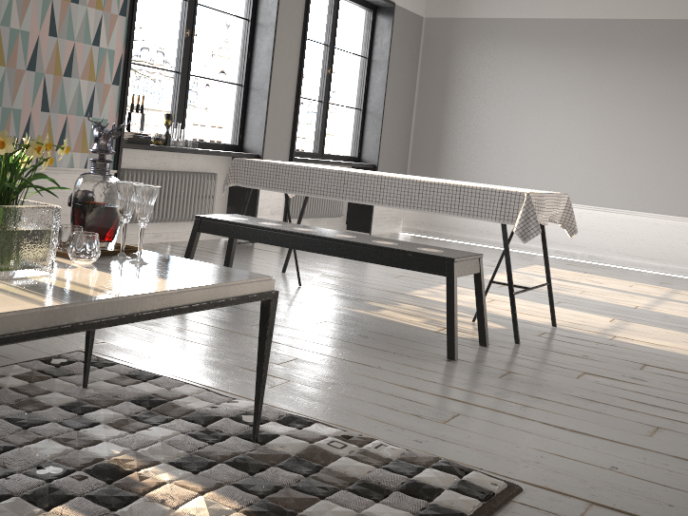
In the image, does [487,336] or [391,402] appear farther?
[487,336]

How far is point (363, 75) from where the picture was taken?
368 inches

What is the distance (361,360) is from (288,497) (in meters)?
1.59

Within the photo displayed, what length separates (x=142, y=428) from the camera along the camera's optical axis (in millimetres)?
2524

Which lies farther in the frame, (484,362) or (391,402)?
(484,362)

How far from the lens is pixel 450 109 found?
32.5ft

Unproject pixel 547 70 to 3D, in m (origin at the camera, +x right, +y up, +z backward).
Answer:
(2.28, 2.09, -9.35)

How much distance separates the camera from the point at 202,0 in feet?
173

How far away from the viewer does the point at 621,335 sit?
5038 mm

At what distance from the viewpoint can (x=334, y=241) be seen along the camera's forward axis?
4233 mm

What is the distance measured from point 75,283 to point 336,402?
1.32m

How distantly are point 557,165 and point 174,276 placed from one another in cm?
772

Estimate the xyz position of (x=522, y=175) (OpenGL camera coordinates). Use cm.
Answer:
(201, 94, -957)

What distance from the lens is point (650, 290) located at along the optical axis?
7361 millimetres

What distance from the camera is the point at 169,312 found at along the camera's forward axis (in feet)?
6.70

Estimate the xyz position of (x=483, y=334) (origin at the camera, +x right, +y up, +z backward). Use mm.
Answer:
(688, -371, -4288)

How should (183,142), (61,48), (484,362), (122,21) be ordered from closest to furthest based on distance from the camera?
1. (484,362)
2. (61,48)
3. (122,21)
4. (183,142)

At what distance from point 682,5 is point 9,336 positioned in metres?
8.60

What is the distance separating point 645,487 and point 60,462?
5.48 feet

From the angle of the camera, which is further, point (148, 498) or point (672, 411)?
point (672, 411)

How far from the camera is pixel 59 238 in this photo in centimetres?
238

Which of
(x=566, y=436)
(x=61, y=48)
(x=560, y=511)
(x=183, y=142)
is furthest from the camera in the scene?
(x=183, y=142)

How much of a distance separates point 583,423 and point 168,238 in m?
4.48
